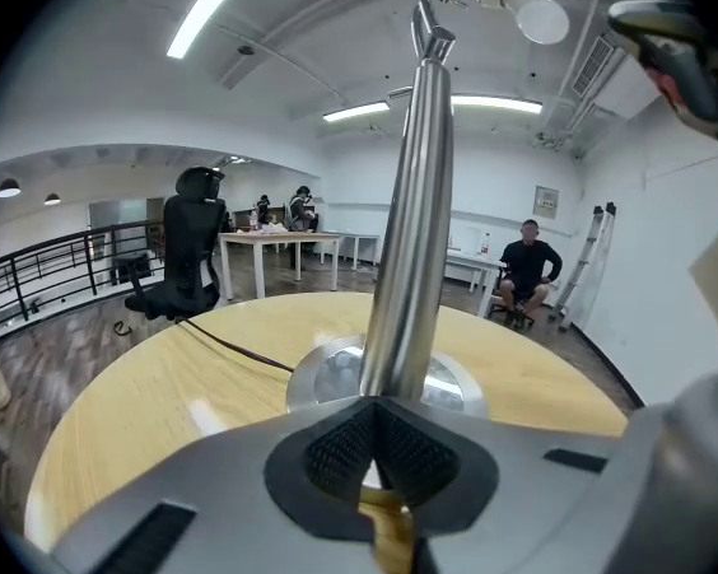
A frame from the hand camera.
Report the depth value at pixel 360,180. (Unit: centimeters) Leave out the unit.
431.8
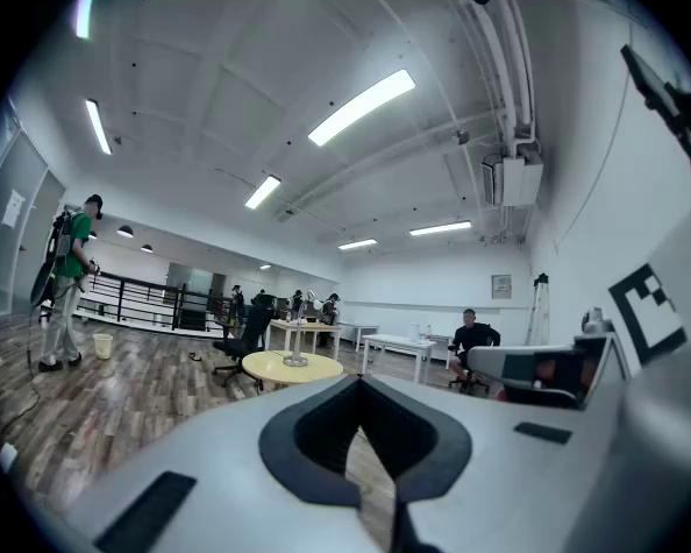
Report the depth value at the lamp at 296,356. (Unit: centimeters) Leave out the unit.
98.5
